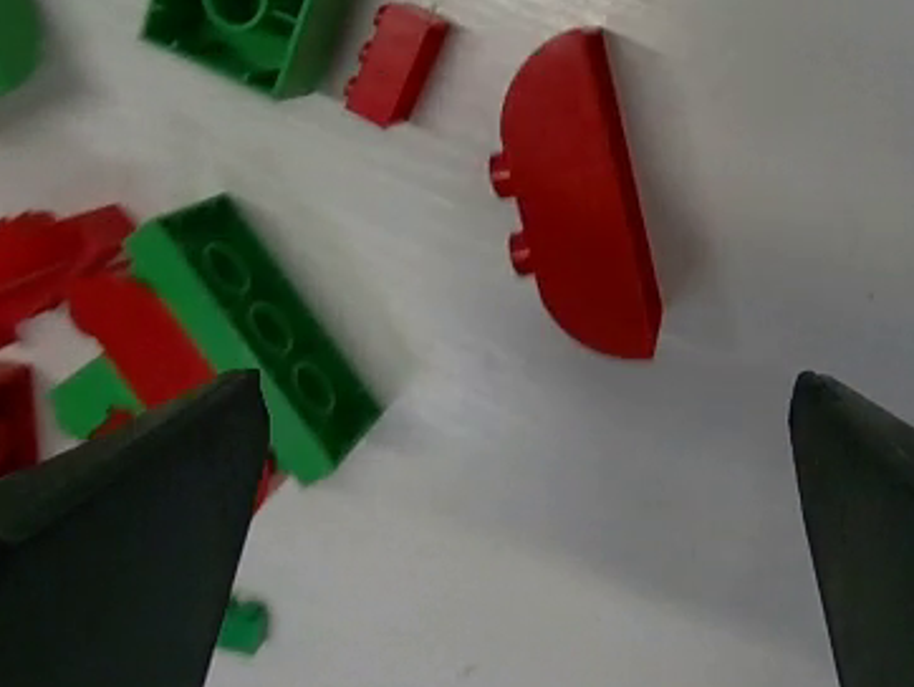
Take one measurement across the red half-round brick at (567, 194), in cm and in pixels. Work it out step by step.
Actual size ≈ 5.8 cm
Opposite edges: (536, 52), (602, 355)
Size in the image = √((602 - 536)² + (355 - 52)²) = 310 px
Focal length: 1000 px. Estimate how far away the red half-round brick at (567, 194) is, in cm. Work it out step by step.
Distance = focal length × actual size / size in the image = 1000 × 5.8 / 310 = 18.7 cm
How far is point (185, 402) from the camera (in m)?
0.126
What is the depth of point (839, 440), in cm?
12.3
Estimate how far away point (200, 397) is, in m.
0.129
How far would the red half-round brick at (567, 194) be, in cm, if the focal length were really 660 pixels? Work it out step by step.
Distance = focal length × actual size / size in the image = 660 × 5.8 / 310 = 12.3 cm
